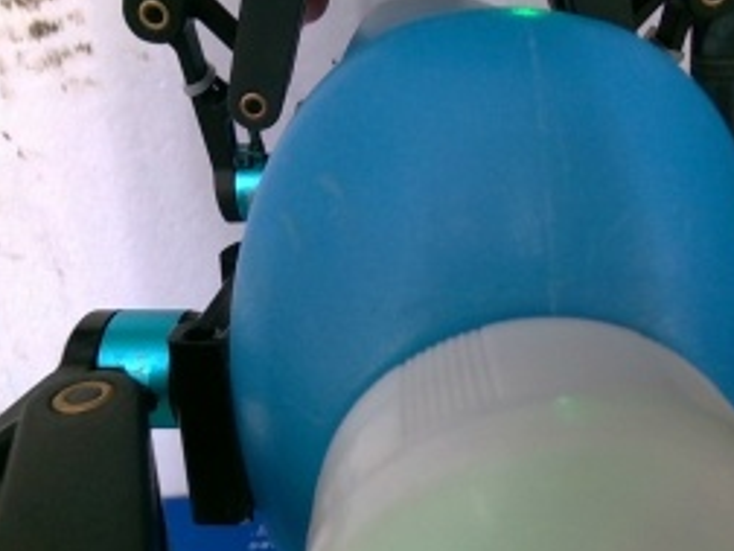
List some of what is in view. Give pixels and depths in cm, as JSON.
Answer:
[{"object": "bottle", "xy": [499, 208], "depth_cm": 7.8}, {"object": "white cap", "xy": [575, 497], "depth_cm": 5.2}]

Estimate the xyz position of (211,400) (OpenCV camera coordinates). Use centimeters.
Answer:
(-2.4, 2.0, 10.1)

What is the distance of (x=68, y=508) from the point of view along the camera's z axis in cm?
6.9

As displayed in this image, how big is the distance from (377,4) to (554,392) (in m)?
0.201

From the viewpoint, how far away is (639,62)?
8.1cm

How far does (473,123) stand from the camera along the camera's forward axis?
3.14 inches

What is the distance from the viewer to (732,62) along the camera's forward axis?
345 mm

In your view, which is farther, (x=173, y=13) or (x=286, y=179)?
(x=173, y=13)

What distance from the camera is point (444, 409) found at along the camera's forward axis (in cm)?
6.2

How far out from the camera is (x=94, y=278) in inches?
10.77

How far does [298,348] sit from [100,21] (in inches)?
7.99

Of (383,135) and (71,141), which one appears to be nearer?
(383,135)

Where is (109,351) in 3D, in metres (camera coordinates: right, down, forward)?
(-0.041, 0.012, 0.105)

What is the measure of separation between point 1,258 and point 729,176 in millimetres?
276

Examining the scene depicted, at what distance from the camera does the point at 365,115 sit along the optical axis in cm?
8.3

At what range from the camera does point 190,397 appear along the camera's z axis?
0.100 metres

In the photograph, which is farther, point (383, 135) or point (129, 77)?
point (129, 77)
